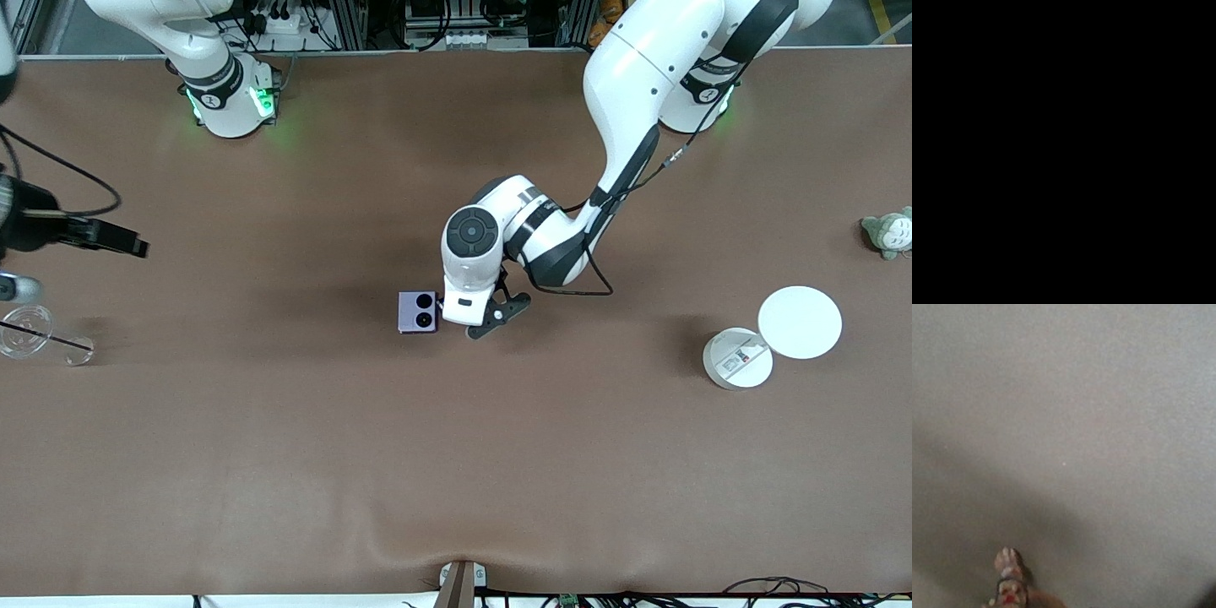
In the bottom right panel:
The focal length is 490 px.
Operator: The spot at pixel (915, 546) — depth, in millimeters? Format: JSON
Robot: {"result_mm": 185}
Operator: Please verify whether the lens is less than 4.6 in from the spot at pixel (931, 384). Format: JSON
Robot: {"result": false}
